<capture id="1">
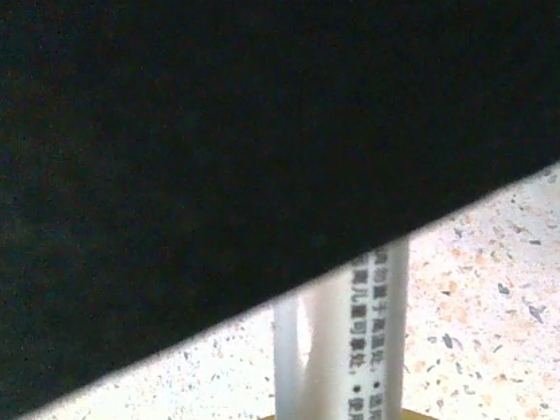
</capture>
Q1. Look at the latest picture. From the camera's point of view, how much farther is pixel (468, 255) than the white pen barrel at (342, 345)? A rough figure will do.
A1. roughly 0.11 metres

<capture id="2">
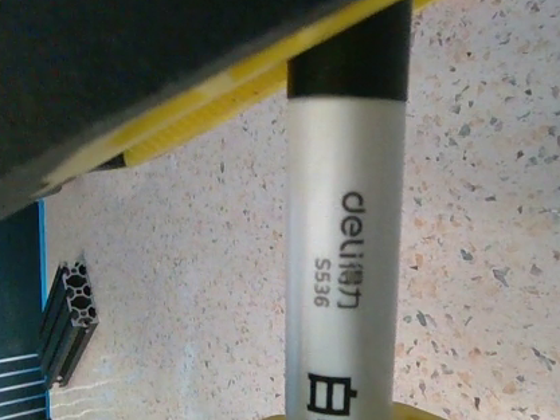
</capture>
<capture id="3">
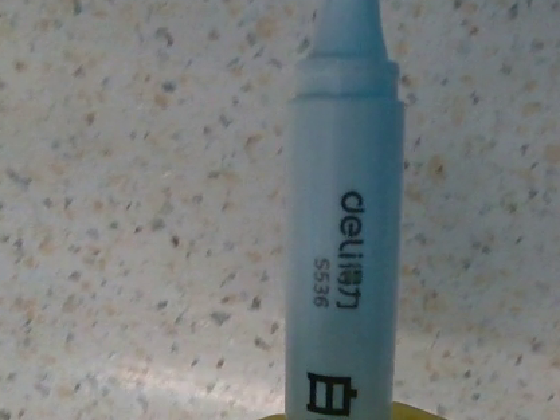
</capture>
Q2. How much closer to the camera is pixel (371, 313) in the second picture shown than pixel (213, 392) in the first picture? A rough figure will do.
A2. 0.20 metres

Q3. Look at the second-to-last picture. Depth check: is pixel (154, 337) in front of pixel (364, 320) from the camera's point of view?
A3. no

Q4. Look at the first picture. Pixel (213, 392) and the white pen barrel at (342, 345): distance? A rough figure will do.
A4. roughly 0.22 metres

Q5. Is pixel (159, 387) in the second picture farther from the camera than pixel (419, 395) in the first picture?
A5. yes

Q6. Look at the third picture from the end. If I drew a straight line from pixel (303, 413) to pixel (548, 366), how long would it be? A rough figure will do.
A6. roughly 0.11 metres

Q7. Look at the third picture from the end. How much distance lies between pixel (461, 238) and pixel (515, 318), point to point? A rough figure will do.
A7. roughly 0.03 metres

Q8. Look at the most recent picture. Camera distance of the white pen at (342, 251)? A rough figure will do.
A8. roughly 0.06 metres

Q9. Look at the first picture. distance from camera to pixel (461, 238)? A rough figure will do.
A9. roughly 0.17 metres

